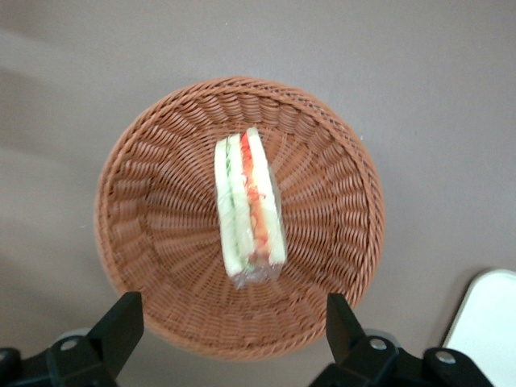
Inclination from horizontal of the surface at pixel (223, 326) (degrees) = 56
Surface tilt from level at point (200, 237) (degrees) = 11
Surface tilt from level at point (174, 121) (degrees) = 62
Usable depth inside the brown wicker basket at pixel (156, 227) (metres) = 0.044
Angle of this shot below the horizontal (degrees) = 82
